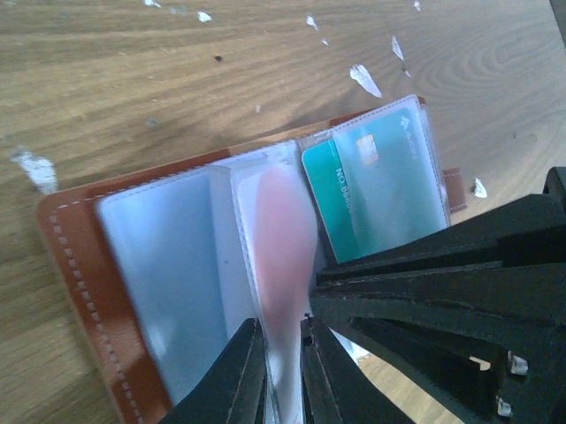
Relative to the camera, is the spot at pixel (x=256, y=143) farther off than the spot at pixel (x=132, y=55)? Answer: yes
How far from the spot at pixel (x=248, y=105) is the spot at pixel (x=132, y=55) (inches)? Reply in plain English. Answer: The distance separating the spot at pixel (x=132, y=55) and the spot at pixel (x=248, y=105) is roughly 1.6 in.
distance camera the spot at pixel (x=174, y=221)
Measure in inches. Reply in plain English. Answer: The spot at pixel (x=174, y=221) lies at roughly 4.0 in from the camera.
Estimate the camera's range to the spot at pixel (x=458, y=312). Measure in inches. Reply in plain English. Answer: Relative to the camera, the spot at pixel (x=458, y=312) sits at a depth of 3.4 in.
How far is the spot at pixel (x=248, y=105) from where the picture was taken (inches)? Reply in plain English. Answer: The spot at pixel (x=248, y=105) has a depth from the camera of 4.9 in.
